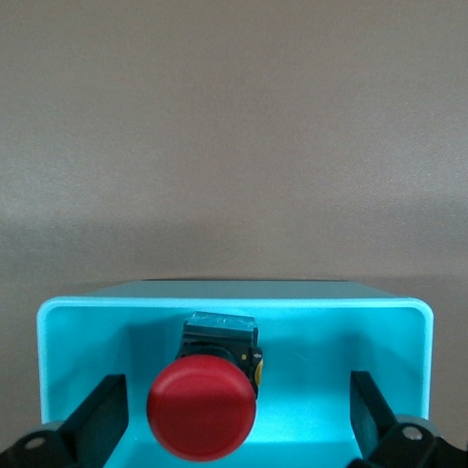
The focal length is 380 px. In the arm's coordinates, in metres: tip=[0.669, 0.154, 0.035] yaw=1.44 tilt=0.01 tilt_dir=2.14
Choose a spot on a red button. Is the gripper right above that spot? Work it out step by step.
Red button: pixel (201, 397)
Spot straight below the gripper: (240, 381)
Error right in the image ≈ -0.013 m
Error up in the image ≈ 0.004 m
Image right, in the arm's axes = (cos(yaw), sin(yaw)) = (cos(1.44), sin(1.44)) = (0.130, 0.991)
Image up, in the arm's axes = (-sin(yaw), cos(yaw)) = (-0.991, 0.130)
Move = error right * image right + error up * image up = -0.013 * (0.130, 0.991) + 0.004 * (-0.991, 0.130) = (-0.006, -0.012) m
New position = tip + move = (0.669, 0.154) + (-0.006, -0.012) = (0.663, 0.142) m
Distance to move = sqrt((-0.006)^2 + (-0.012)^2) = 0.013 m
Lined up (within 0.02 m)? 0.013 < 0.02, so yes
